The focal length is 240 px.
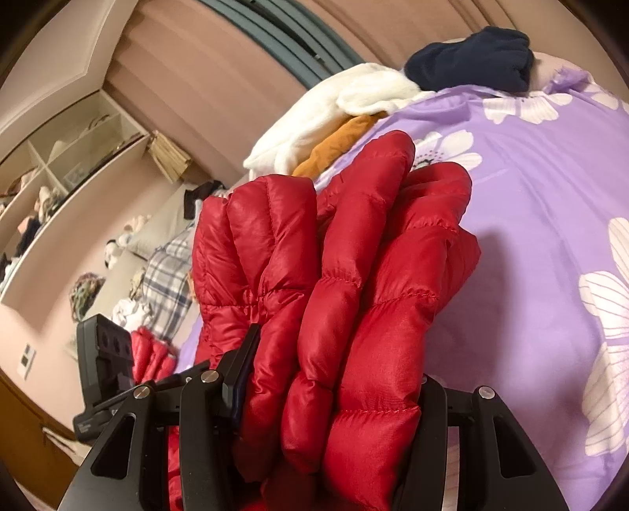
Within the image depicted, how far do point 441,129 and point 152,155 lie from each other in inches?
64.09

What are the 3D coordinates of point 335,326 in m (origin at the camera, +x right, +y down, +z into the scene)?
(0.008, 0.020, 0.080)

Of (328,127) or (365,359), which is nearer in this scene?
(365,359)

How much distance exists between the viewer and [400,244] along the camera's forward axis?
0.290 feet

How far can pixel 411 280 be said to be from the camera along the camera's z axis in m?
0.077

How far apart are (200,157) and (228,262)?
1500 millimetres

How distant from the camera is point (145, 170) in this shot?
1.211 m

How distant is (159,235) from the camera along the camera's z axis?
3.550 ft

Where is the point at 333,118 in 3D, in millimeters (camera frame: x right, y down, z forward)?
(43, -318, 438)

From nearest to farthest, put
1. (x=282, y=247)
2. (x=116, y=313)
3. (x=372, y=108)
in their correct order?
(x=282, y=247) → (x=372, y=108) → (x=116, y=313)

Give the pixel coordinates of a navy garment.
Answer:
[471,59]

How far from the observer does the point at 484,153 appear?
0.757ft

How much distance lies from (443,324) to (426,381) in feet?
0.367

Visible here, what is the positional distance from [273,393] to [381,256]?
2.61 inches

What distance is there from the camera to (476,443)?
4.7cm

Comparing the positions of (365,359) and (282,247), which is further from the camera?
(282,247)

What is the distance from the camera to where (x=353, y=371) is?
0.076 metres

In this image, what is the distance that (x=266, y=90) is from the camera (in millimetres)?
927
